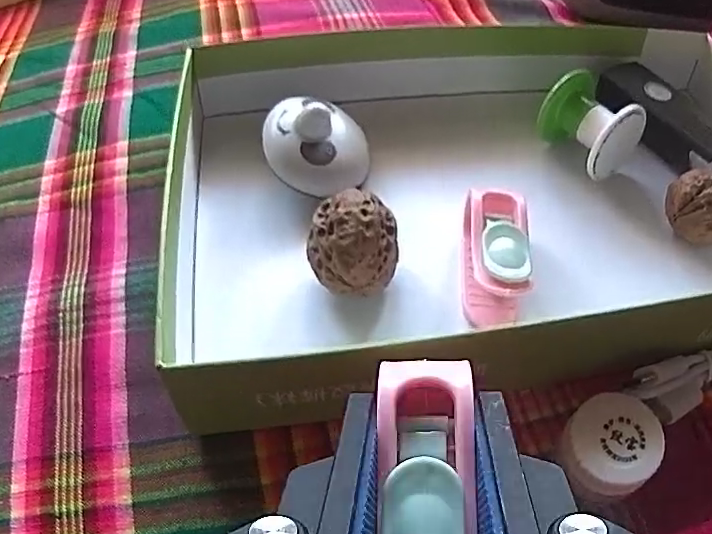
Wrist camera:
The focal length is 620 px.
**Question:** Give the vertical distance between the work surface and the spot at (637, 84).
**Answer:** 2.4 centimetres.

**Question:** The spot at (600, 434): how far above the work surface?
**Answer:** 1.9 centimetres.

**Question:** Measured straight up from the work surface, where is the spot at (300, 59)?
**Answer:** 2.6 centimetres.

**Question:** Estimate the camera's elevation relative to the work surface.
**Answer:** 15.4 centimetres.

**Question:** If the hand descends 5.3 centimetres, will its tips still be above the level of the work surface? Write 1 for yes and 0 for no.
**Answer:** 0.

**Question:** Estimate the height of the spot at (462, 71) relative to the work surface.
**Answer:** 1.5 centimetres.

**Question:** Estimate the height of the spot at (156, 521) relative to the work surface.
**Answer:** 0.0 centimetres.

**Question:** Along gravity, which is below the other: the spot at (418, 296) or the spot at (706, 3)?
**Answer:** The spot at (418, 296).

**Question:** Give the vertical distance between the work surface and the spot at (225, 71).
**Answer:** 2.4 centimetres.

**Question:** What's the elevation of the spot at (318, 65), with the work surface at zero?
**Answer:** 2.2 centimetres.

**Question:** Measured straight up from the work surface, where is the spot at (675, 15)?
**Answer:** 1.9 centimetres.

